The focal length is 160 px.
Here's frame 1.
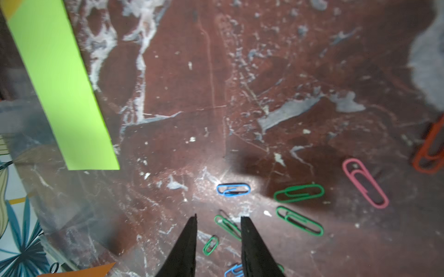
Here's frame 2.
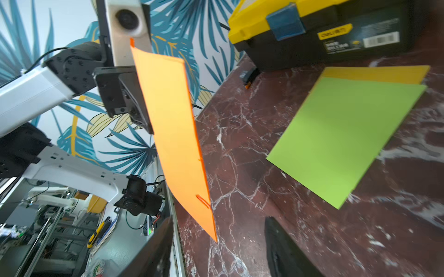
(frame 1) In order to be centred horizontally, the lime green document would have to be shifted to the right.
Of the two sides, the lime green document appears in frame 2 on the right.
